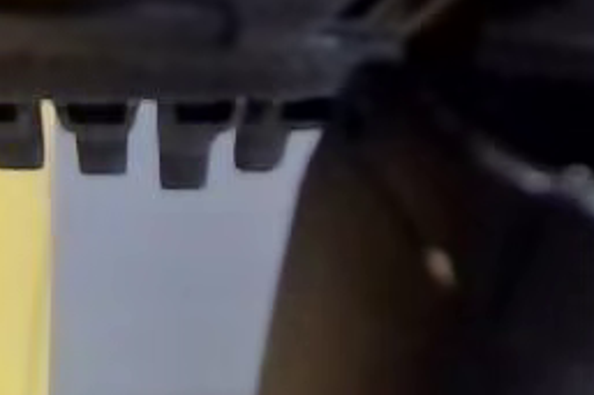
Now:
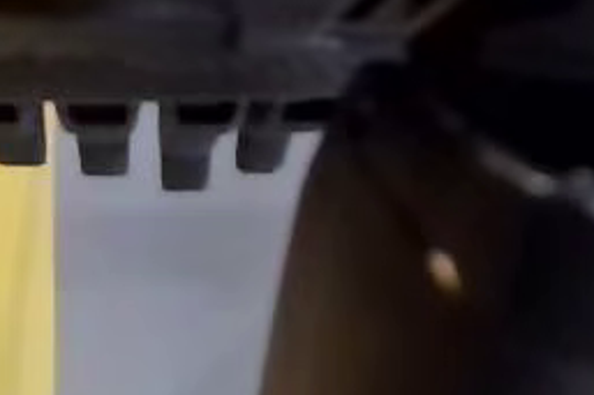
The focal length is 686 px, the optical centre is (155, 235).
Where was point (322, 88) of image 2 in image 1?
on the gripper
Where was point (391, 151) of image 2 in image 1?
on the gripper
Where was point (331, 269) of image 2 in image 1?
on the gripper
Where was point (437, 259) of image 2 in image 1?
on the gripper
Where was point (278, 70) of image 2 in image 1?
on the gripper
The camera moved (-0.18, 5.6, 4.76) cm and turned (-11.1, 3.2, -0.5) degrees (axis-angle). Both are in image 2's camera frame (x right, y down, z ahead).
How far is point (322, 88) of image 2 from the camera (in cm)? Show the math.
Match in image 1: it moves with the camera, so can't triangulate
Depth ≈ 7.5 cm
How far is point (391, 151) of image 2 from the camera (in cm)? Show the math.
Match in image 1: it moves with the camera, so can't triangulate
Depth ≈ 5.1 cm
